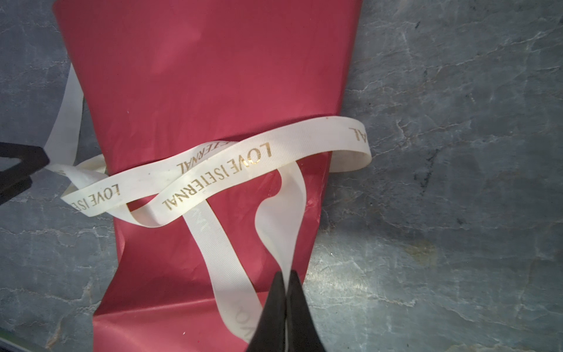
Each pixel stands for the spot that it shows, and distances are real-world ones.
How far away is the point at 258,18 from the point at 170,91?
0.08 m

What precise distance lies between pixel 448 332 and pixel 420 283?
0.123 ft

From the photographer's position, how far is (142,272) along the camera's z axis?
15.3 centimetres

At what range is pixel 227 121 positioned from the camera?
0.471ft

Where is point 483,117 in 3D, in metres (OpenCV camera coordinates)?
(0.147, -0.036, 0.146)

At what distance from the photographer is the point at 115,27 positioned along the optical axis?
15.7cm

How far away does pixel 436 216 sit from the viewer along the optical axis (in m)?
0.15

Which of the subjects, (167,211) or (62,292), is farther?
(62,292)

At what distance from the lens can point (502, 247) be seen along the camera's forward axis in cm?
14.2

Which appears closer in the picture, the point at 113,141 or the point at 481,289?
the point at 481,289

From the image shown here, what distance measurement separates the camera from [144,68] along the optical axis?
0.16 m

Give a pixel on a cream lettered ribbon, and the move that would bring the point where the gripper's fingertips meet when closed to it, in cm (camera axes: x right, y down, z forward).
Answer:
(232, 165), offset (-3.2, -5.3, 3.2)

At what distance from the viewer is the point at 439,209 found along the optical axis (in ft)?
0.49

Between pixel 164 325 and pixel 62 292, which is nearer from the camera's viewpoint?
pixel 164 325

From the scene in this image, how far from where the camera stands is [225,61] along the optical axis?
0.14 meters

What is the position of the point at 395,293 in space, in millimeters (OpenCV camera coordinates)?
(87, 92, 156)

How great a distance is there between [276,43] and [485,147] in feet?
0.55

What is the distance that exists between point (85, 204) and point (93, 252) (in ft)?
0.30
